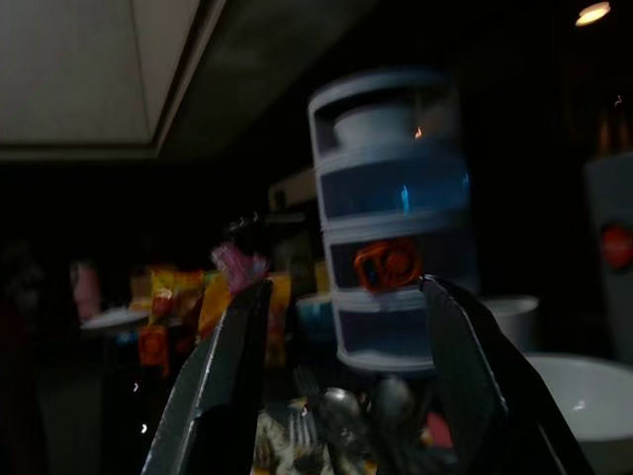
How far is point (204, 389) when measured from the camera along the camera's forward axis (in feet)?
0.229

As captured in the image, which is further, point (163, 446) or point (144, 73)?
point (144, 73)

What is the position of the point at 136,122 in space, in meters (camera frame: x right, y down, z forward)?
(-0.546, -0.333, 1.223)

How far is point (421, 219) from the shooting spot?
21.09 inches

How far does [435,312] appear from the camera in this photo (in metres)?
0.100

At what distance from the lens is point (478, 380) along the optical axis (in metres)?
0.075

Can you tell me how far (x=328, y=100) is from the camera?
0.571 meters

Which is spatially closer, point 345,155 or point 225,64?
point 345,155

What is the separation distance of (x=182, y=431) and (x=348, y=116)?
55.8 cm

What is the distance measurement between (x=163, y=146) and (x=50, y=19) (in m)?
0.454

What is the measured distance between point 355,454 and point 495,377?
282 mm

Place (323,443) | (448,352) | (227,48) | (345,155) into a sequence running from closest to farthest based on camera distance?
(448,352)
(323,443)
(345,155)
(227,48)

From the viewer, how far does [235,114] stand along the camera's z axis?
102.9 centimetres

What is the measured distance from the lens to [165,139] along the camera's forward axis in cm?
112.0

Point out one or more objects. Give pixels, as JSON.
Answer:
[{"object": "cutlery", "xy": [336, 421]}]

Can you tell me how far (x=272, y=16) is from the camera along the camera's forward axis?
67.4 cm

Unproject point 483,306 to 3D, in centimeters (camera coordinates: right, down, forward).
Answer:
(3.9, 1.7, 9.2)

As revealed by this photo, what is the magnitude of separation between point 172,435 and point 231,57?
2.715 ft
